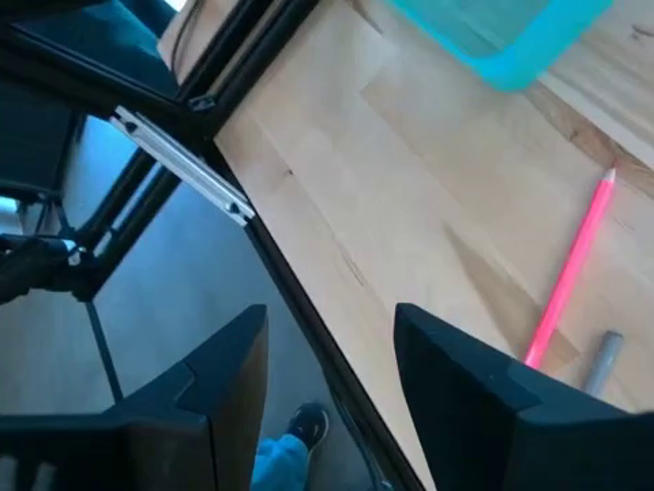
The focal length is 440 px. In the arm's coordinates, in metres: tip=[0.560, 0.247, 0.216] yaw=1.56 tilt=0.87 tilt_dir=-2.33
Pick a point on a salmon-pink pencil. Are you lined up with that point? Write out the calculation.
Salmon-pink pencil: pixel (593, 217)
Where the gripper would land if it went straight down: (538, 327)
Gap right in the picture ≈ 0.034 m
Gap up in the picture ≈ 0.063 m
Picture right, in the arm's axes = (cos(yaw), sin(yaw)) = (cos(1.56), sin(1.56)) = (0.011, 1.000)
Picture up, in the arm's axes = (-sin(yaw), cos(yaw)) = (-1.000, 0.011)
Move = gap right * picture right + gap up * picture up = 0.034 * (0.011, 1.000) + 0.063 * (-1.000, 0.011) = (-0.063, 0.035) m
Target = tip + move = (0.560, 0.247) + (-0.063, 0.035) = (0.497, 0.282) m
Length of the move = sqrt((-0.063)^2 + 0.035^2) = 0.072 m
Lined up (within 0.02 m)? 0.072 >= 0.02, so no
